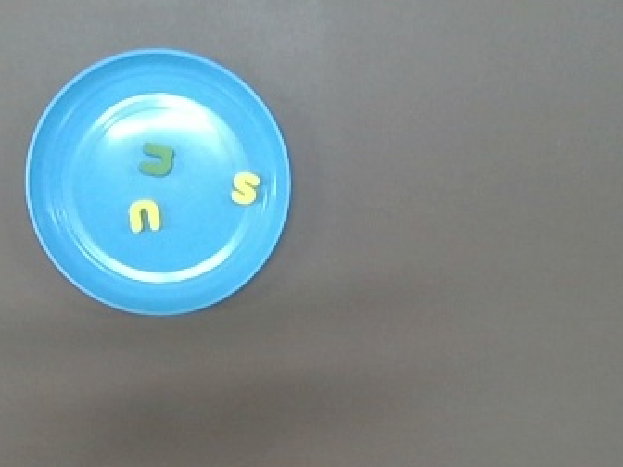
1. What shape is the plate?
Round
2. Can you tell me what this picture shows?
A round blue plate with two yellow letter-shaped pieces and one green one on it sits on a plain grayish-brown surface.
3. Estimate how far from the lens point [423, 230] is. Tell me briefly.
The depth of point [423, 230] is 0.59 m.
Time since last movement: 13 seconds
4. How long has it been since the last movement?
It has been 13 seconds since the last movement.
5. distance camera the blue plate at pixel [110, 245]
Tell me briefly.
The depth of the blue plate at pixel [110, 245] is 0.54 m.
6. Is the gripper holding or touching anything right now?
No gripper is in view
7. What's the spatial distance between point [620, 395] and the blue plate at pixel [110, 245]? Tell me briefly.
Measured in 3D, the distance from point [620, 395] to the blue plate at pixel [110, 245] is 0.44 m.
